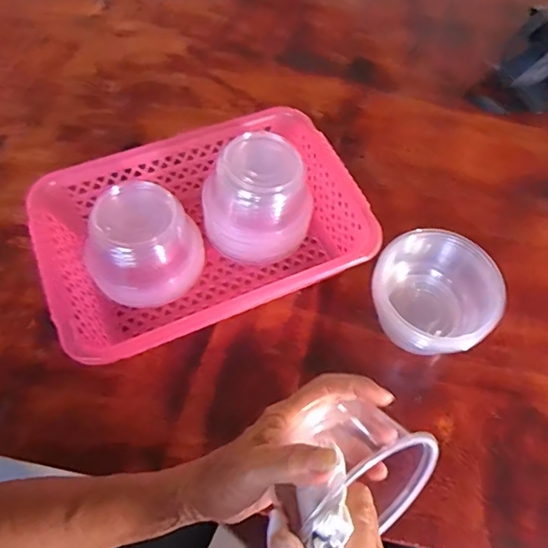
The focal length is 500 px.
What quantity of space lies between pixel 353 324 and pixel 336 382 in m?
0.20

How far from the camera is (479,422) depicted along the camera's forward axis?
1.554 ft

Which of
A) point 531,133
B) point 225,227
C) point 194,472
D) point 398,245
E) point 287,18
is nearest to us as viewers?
point 194,472

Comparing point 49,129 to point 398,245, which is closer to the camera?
point 398,245

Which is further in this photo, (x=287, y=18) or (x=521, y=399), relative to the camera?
(x=287, y=18)

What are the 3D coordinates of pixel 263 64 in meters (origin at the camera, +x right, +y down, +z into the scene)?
(-0.014, -0.303, 0.718)

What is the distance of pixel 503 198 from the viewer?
1.963 ft

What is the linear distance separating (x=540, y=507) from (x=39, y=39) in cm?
86.0

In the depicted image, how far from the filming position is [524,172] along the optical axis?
2.027ft

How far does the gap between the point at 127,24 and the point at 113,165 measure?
0.37 metres

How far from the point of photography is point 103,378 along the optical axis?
0.48 m

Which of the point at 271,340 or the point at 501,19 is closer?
the point at 271,340

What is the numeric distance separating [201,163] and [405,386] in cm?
32.7

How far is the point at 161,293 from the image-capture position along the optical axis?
52.0 centimetres

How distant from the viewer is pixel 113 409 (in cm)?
47.4

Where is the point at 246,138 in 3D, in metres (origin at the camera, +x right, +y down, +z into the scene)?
(-0.028, -0.138, 0.509)

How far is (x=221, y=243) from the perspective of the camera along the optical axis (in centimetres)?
55.6

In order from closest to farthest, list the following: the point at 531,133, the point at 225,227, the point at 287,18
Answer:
the point at 225,227 < the point at 531,133 < the point at 287,18

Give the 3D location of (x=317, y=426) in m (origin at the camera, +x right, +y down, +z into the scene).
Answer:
(0.029, 0.101, 0.335)

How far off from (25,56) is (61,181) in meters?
0.33

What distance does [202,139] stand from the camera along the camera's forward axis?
1.807 feet

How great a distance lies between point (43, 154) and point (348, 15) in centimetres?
46.4

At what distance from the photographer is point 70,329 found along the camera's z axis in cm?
44.4
